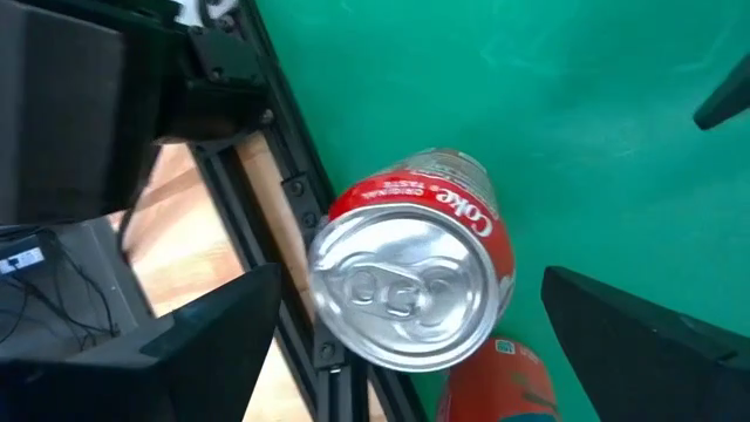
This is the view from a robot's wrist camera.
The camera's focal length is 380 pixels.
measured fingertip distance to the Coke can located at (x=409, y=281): 0.004 m
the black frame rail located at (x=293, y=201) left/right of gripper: left
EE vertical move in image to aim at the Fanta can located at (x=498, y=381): down
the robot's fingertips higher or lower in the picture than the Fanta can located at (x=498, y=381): higher
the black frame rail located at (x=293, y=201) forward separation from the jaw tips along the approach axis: 0.114 m
